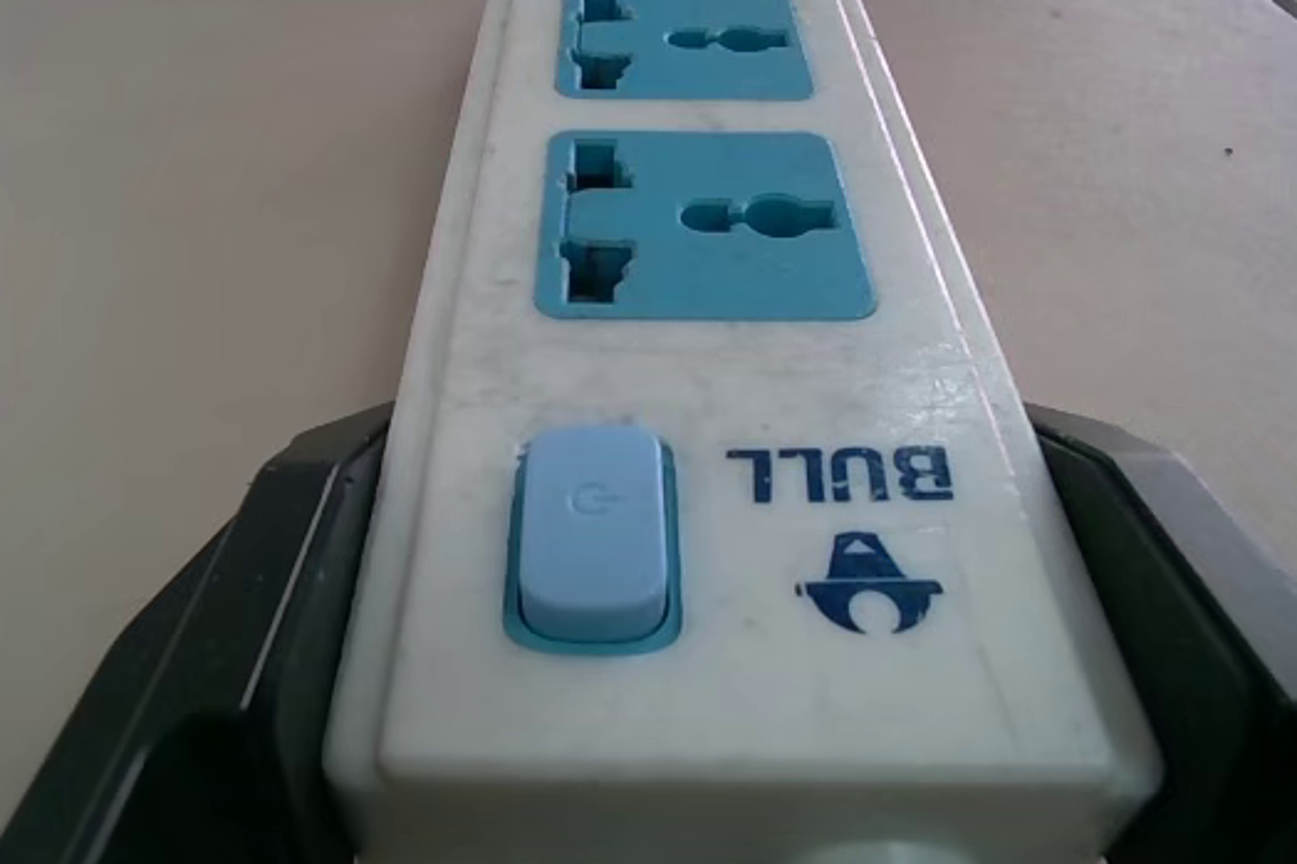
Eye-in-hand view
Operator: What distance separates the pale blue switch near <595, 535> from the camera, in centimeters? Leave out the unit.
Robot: 7.1
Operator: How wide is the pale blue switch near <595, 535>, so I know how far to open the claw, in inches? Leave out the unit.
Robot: 0.4
